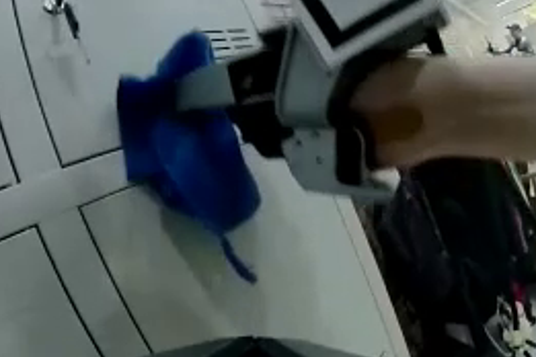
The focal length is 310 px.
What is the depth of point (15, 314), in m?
0.16
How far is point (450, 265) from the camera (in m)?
0.78
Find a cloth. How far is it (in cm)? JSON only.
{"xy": [187, 148], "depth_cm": 22.9}
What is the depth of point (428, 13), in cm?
12.7
